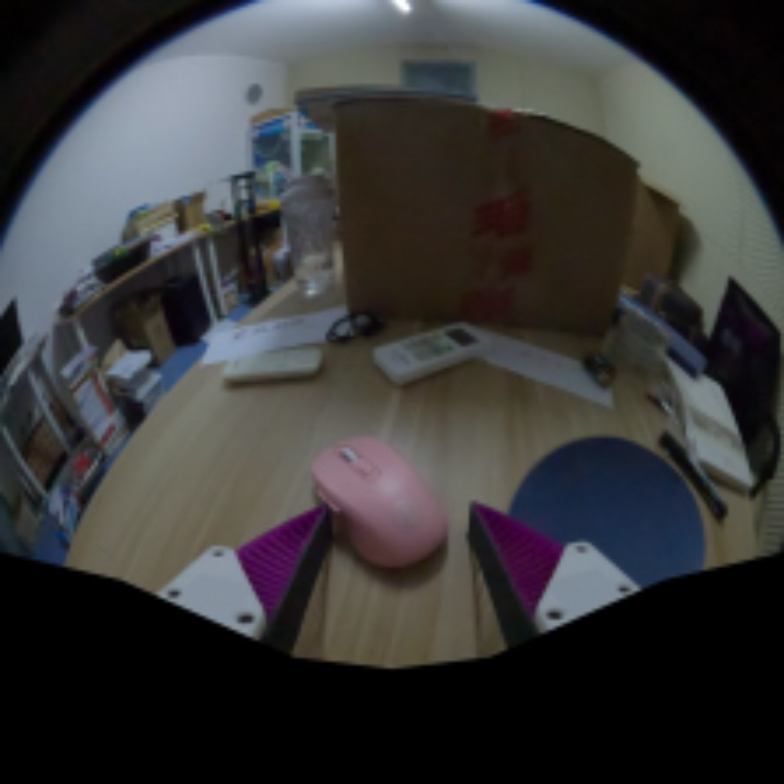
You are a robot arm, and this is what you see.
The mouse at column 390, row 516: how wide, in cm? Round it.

5 centimeters

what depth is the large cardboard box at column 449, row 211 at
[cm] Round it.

32 centimeters

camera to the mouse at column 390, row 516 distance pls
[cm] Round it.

16 centimeters

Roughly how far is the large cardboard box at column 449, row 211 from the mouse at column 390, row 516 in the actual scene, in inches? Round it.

13 inches

